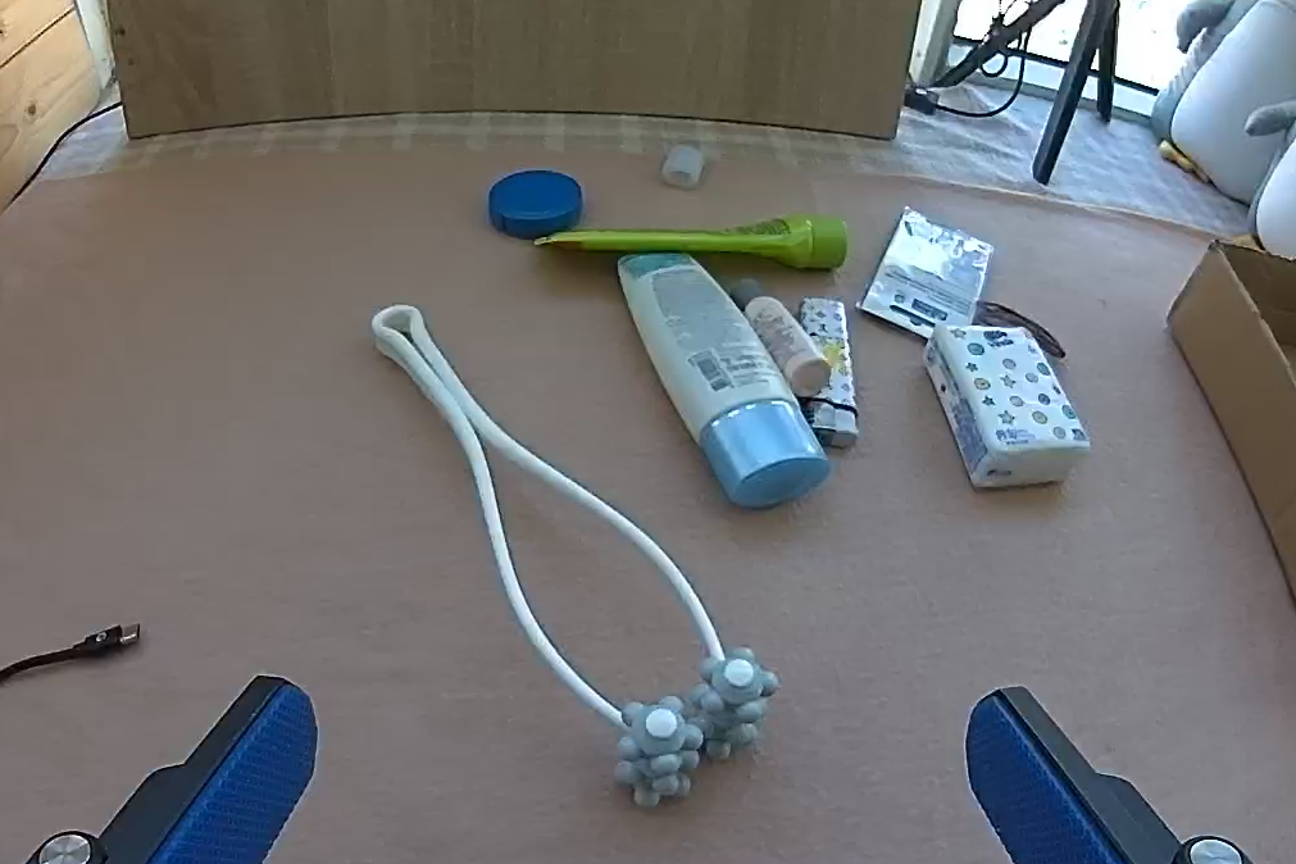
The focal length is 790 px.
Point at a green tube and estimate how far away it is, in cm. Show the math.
Pixel: (799, 240)
Endpoints: (537, 242), (847, 242)
Apparent size = 847 - 537 = 310 px
Actual size ≈ 15.4 cm
Depth = focal length · actual size / apparent size = 790 · 15.4 / 310 = 39.2 cm
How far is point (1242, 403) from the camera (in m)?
0.330
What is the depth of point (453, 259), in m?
0.382
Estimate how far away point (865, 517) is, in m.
0.304
